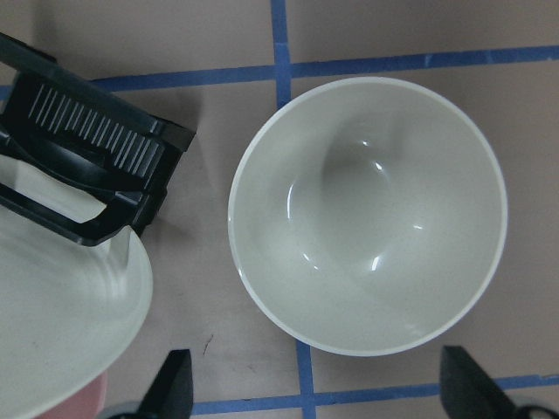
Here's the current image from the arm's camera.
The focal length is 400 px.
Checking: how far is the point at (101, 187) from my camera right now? around 24.6 centimetres
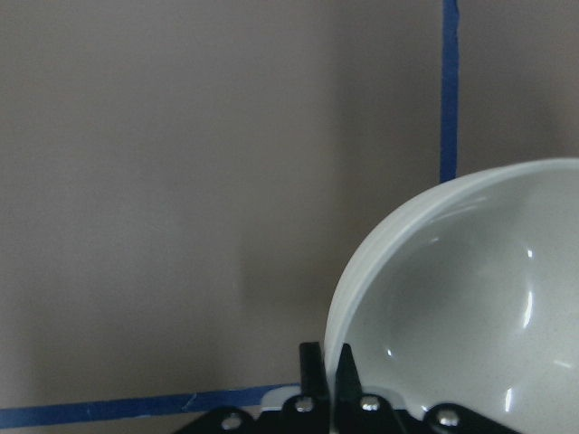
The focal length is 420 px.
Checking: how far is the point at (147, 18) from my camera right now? around 19.8 centimetres
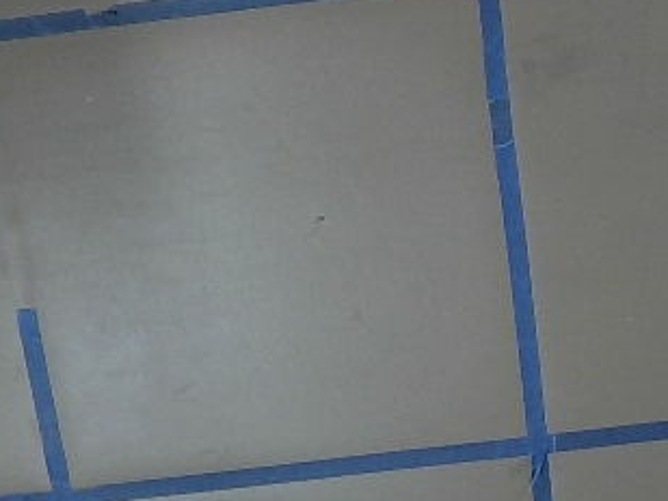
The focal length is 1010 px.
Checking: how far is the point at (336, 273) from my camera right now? around 50.5 centimetres
